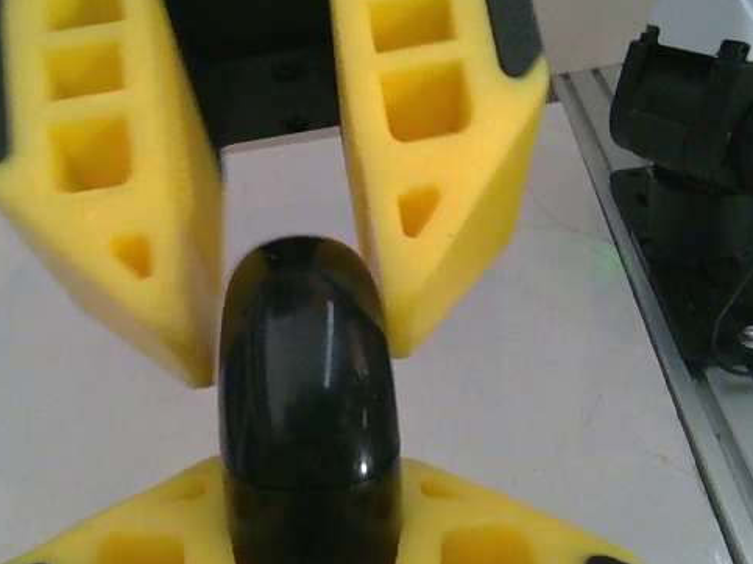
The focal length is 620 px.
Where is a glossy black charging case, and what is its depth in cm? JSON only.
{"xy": [309, 427], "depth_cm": 5.8}
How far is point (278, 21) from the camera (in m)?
0.123
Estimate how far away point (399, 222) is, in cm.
7.3
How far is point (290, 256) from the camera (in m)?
0.069
